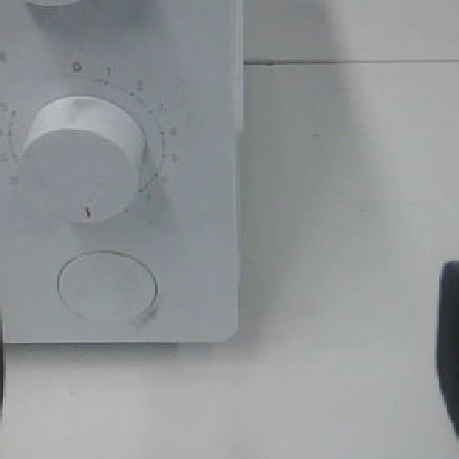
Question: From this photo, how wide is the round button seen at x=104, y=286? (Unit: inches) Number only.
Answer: 1.4

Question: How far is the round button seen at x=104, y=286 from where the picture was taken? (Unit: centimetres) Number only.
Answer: 27.7

